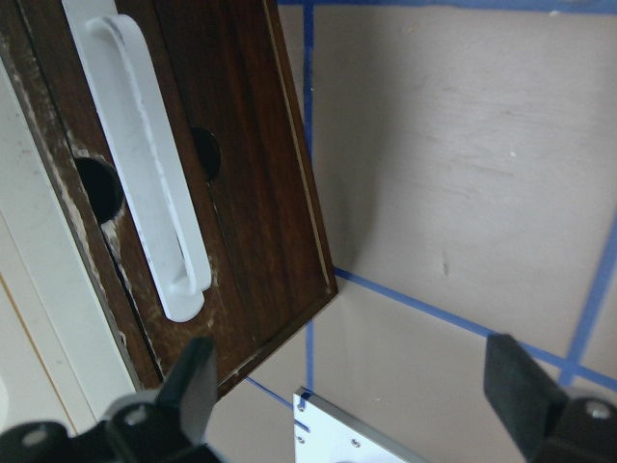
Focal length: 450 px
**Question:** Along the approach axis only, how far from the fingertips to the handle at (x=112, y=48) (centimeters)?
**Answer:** Still 10.2 cm.

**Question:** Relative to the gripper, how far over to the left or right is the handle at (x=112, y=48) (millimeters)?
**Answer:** Should be 122 mm to the left.

